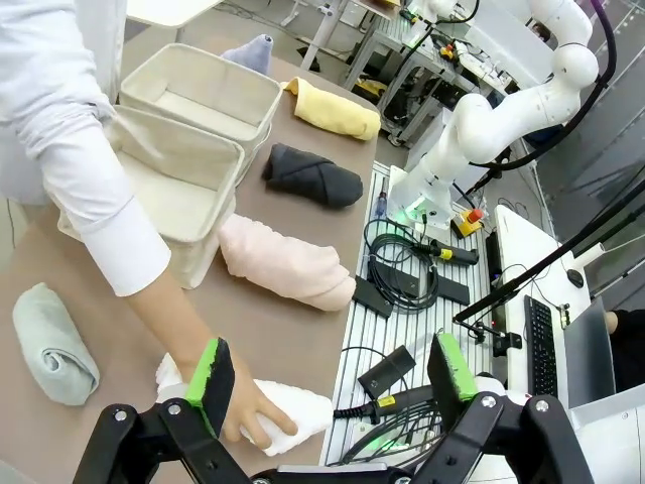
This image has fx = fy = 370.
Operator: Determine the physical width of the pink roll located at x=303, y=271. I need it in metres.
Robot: ~0.093 m
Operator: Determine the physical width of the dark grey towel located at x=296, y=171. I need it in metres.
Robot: ~0.087 m
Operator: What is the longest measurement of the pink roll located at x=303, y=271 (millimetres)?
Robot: ~228 mm
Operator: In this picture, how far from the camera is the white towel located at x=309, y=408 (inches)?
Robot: ~18.7 in
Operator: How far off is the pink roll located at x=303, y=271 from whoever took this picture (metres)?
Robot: ~0.569 m
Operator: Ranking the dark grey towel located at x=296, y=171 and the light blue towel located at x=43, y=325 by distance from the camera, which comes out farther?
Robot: the dark grey towel
